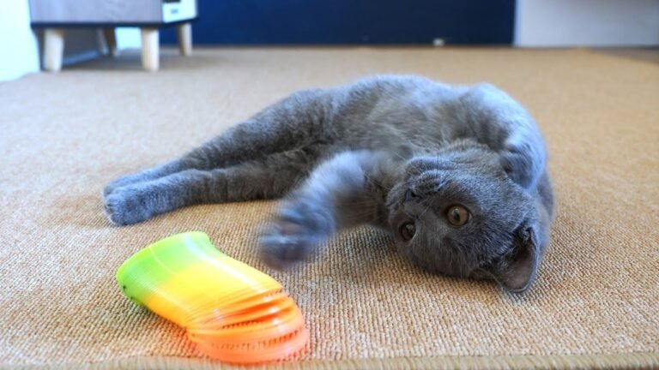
Operator: Would you mind estimating how wide the plastic slinky toy at [214, 300] is?
Robot: Approx. 2.4 inches
Operator: Would you mind estimating how wide the gray kitten at [375, 176] is?
Robot: Approx. 5.9 inches
Operator: Which is farther away in this picture, the gray kitten at [375, 176] or the plastic slinky toy at [214, 300]?
Robot: The gray kitten
